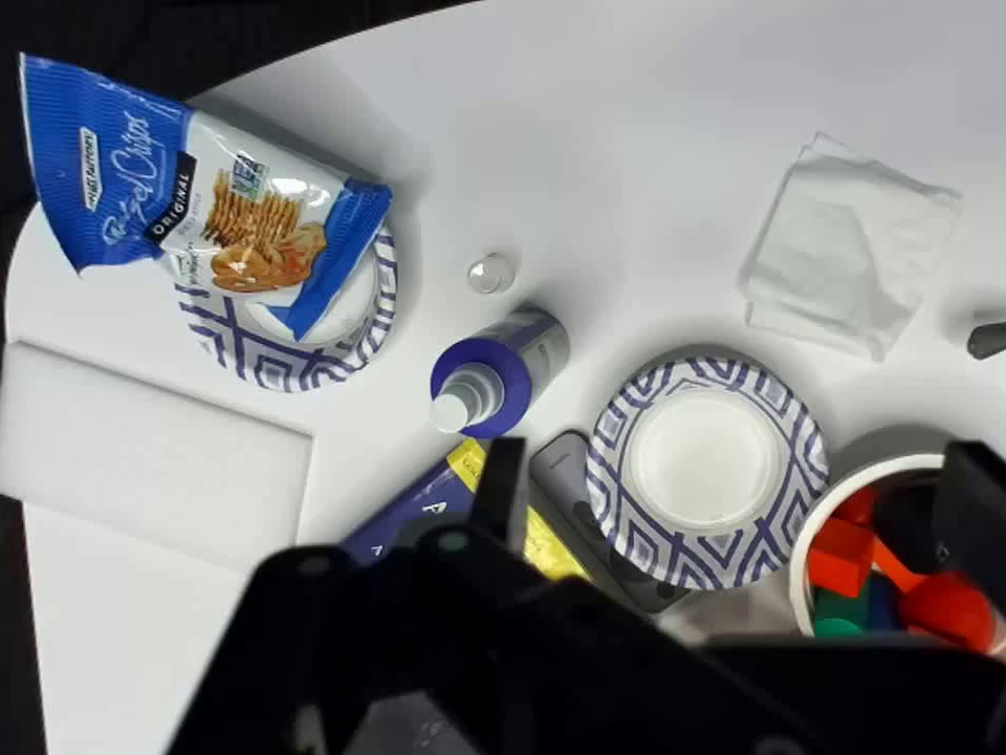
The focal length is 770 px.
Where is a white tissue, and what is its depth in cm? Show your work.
Pixel: (844, 260)
Edge pixels: (809, 339), (885, 165)
Apparent size = sqrt((885 - 809)^2 + (339 - 165)^2) = 190 px
Actual size ≈ 11.4 cm
Distance from the camera = focal length * actual size / apparent size = 770 * 11.4 / 190 = 46.2 cm
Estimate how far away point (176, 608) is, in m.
0.601
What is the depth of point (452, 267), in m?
0.516
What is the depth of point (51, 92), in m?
0.447
